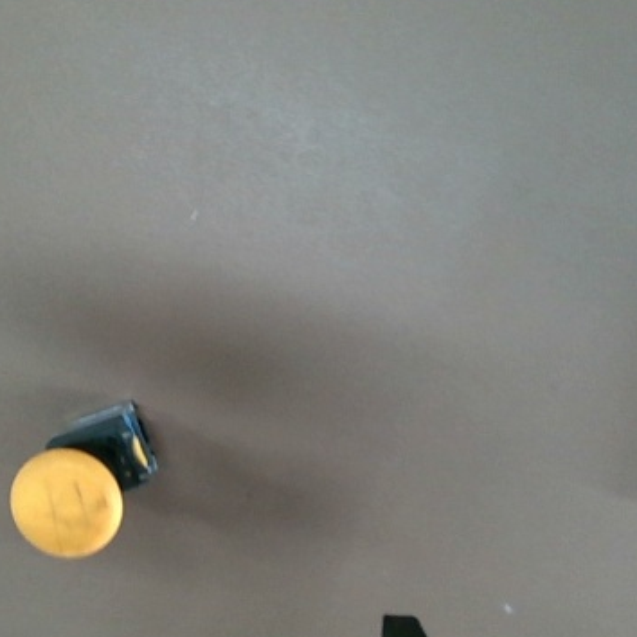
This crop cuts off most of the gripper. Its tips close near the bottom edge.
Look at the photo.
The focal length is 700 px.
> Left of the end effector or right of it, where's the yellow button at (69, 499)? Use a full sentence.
The side of the gripper that the yellow button at (69, 499) is on is the left.
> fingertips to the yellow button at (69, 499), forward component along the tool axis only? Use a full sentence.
The gripper's remaining advance to be level with the yellow button at (69, 499) is 7.5 cm.
